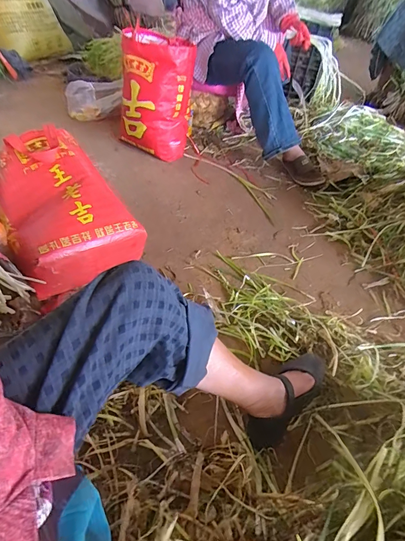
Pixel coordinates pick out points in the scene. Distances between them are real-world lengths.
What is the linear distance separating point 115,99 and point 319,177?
35.78 inches

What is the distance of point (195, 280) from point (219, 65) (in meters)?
0.842

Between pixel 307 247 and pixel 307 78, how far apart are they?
1.287m

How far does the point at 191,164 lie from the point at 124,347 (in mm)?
1046

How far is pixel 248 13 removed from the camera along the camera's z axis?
122.9 centimetres

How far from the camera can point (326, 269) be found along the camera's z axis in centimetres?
101.2

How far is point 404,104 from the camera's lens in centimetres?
187.1

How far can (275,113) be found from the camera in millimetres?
1206

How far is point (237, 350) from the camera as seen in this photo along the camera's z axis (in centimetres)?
77.8

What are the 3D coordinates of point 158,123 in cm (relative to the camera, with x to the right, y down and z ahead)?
(-16.1, -53.0, 124.5)

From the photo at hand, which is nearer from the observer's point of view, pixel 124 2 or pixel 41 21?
pixel 41 21

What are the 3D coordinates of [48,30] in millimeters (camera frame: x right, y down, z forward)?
(-829, -1287, 1850)

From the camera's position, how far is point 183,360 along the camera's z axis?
0.501m

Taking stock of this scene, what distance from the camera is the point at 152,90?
46.35 inches

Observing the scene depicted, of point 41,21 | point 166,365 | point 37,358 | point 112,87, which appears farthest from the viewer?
point 41,21

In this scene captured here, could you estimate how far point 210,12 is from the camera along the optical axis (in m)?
1.258

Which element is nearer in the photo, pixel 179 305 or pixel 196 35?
pixel 179 305

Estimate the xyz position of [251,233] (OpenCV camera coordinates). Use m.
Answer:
(0.155, -0.118, 1.083)

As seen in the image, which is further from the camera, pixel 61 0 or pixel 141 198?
pixel 61 0

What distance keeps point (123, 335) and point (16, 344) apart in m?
0.119

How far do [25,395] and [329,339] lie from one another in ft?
2.146

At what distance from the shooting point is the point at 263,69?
1119 mm

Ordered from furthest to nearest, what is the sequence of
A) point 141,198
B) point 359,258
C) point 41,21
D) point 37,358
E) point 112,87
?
1. point 41,21
2. point 112,87
3. point 141,198
4. point 359,258
5. point 37,358
